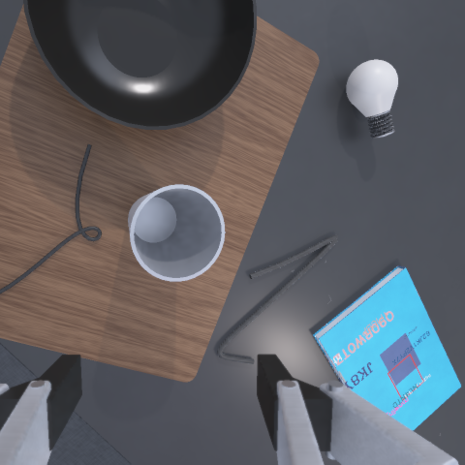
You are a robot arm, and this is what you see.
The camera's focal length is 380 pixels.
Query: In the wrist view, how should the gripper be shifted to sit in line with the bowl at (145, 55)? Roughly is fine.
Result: About 0.04 meters left and 0.20 meters up.
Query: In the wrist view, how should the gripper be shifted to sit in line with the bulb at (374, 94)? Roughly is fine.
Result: About 0.20 meters right and 0.17 meters up.
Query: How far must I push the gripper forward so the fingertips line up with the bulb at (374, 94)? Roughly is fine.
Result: 0.28 meters from the fingertips.
